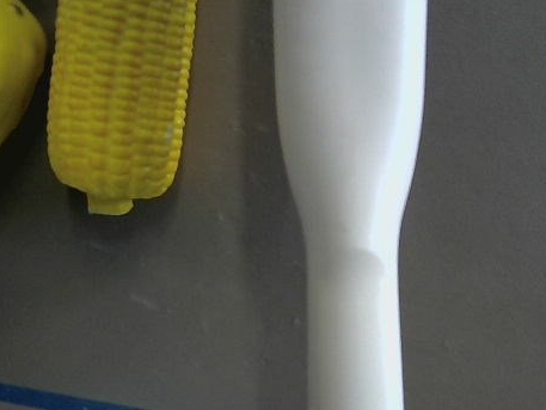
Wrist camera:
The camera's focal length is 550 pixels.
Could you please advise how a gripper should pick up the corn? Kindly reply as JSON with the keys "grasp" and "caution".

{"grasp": "Close the fingers across the narrower width of the cob, on its two long sides", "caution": "Use moderate force and avoid bumping the yellow object to its left"}

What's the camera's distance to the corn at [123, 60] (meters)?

~0.211 metres.

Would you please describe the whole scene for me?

A yellow ear of corn, which looks like a toy, lies on a dark grey surface, with part of another yellow object at the left edge. A long, smooth white object that narrows towards the bottom runs from the top to the bottom of the view. A blue strip shows along the bottom left.

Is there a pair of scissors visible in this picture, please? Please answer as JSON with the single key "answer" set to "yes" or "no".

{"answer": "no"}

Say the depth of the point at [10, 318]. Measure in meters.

~0.278 metres.

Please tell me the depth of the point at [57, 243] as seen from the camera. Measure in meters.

~0.267 metres.

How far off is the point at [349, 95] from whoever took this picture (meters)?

~0.127 metres.

